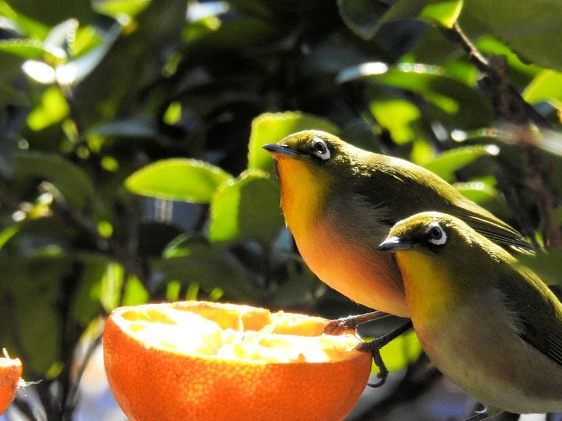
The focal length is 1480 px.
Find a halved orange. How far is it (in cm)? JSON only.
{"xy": [230, 375], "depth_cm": 37.3}
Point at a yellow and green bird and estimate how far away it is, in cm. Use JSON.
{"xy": [362, 214], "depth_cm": 45.0}
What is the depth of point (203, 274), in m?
0.474
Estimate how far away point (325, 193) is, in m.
0.454
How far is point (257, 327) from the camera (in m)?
0.430
